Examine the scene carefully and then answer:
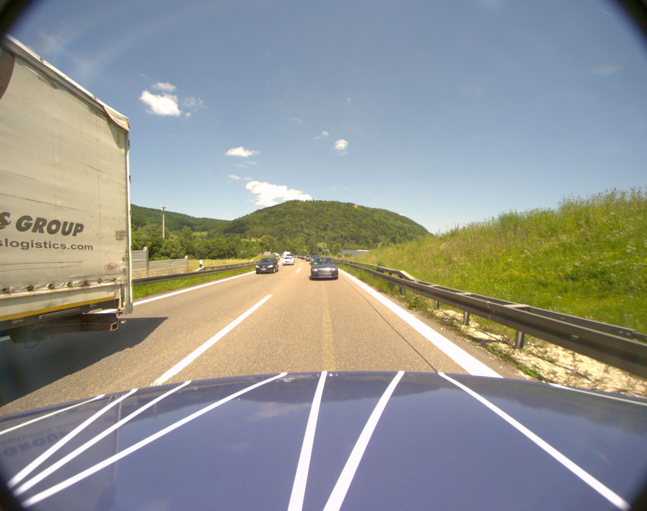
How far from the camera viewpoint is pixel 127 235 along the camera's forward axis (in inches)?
153

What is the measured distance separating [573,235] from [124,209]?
13.5 metres

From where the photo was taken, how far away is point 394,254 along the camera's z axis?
22359 millimetres

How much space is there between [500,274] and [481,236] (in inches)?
173

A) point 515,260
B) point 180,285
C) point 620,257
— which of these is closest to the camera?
point 620,257

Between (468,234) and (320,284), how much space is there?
9730 millimetres

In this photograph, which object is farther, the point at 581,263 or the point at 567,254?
the point at 567,254

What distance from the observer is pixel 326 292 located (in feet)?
32.9

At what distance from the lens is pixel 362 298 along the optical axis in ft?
27.6

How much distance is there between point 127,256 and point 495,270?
37.1 ft

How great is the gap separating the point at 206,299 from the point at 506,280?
442 inches

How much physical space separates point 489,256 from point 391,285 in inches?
199

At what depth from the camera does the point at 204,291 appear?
11.3 m

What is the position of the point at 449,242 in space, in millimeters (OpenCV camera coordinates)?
(8491, -1046, 15513)

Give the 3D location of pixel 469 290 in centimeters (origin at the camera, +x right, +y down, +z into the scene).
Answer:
(512, 116, 802)

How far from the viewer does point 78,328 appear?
363cm

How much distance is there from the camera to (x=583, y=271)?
6.18 meters

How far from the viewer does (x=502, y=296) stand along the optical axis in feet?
23.3

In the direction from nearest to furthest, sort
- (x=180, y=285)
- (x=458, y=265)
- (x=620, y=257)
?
(x=620, y=257) < (x=458, y=265) < (x=180, y=285)

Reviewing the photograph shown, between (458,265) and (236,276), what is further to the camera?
(236,276)

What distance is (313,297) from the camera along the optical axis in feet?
29.4

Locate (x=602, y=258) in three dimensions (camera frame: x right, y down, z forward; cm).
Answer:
(781, 2, 640)

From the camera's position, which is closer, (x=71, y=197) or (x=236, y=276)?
(x=71, y=197)
